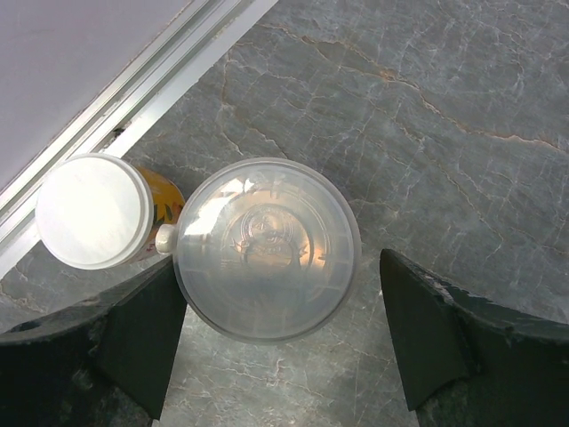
> How far are the tips of the gripper jaws from the translucent white lid seen at 268,253?
a. 18 millimeters b. 31 millimeters c. 52 millimeters
b
> How far are you from the white-lidded colourful can? Measure from the fingertips.
a. 180 millimeters b. 69 millimeters c. 112 millimeters
c
